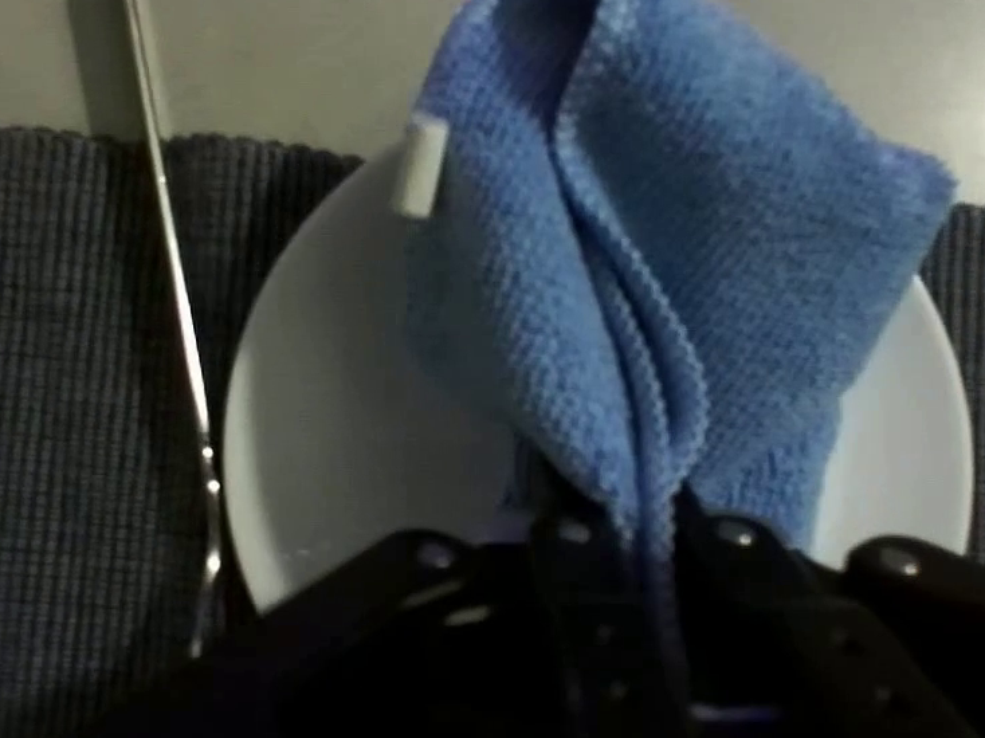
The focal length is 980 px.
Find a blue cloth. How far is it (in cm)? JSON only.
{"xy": [670, 246], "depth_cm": 14.5}
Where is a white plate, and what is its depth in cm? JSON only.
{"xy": [358, 456], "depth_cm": 18.7}
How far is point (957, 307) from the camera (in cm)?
19.9
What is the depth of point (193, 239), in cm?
19.5
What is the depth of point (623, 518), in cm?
13.3
